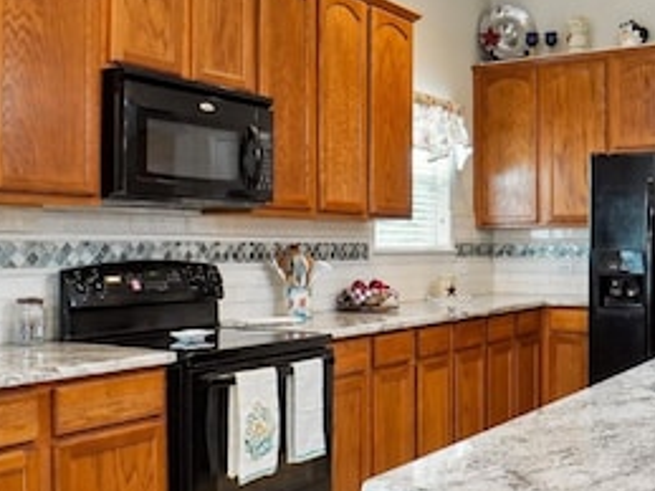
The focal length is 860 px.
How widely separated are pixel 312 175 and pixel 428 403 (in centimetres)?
122

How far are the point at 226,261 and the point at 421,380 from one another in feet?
3.48

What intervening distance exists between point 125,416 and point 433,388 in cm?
187

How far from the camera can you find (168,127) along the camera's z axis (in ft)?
9.82

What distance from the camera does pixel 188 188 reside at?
3.05 m

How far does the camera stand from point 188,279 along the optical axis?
11.2 ft

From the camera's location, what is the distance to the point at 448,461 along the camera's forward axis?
4.20 ft

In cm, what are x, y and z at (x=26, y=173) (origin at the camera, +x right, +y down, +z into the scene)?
(-89, -21, 262)

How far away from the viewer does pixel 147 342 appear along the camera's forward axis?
10.0ft

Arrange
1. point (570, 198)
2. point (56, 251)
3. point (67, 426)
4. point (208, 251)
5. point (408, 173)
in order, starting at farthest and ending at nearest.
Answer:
point (570, 198)
point (408, 173)
point (208, 251)
point (56, 251)
point (67, 426)

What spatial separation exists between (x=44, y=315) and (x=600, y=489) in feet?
7.37

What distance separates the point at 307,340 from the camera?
3156 millimetres

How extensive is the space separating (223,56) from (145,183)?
2.25 ft

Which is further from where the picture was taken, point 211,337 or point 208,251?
point 208,251

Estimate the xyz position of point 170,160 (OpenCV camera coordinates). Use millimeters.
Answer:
(-531, -291, 2998)

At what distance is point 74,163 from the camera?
276 cm

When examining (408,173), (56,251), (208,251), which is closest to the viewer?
(56,251)

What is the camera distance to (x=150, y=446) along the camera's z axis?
2662 mm

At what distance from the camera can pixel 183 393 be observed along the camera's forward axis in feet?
8.91

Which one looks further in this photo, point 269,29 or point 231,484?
point 269,29

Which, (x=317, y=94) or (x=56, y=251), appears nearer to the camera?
(x=56, y=251)

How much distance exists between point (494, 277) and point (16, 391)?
398 cm

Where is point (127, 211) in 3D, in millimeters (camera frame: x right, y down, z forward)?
(-748, -130, 3318)
